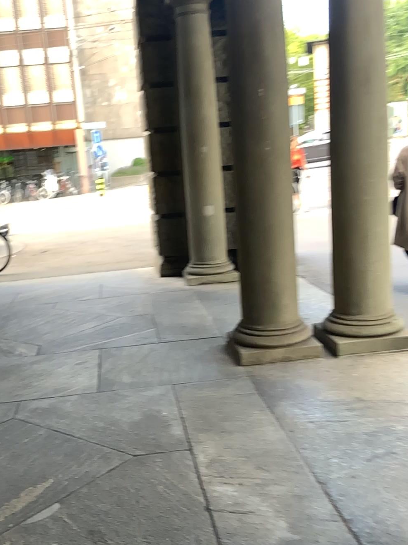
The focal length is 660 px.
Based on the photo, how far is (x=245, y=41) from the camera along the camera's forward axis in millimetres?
4308

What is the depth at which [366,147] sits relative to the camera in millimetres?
4611

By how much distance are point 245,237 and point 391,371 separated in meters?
1.30

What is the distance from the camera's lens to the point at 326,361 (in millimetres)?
4532

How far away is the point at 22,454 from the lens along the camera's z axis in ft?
10.9

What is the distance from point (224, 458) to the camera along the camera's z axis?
3.18m

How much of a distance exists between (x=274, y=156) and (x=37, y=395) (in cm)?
221

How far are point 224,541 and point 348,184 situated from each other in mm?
2837

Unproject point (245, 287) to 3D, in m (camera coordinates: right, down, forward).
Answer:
(0.29, 0.10, 4.70)

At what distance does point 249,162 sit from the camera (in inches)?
176

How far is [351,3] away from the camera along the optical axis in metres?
4.40

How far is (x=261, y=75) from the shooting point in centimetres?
439

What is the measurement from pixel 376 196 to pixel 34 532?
324cm

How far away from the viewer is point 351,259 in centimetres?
473

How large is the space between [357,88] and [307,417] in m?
2.27

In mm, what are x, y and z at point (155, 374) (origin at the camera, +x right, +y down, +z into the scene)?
(-325, 684, 4444)

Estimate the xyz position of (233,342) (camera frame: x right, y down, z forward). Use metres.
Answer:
(0.21, 0.49, 4.65)

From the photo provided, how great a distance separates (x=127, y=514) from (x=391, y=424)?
1507 millimetres
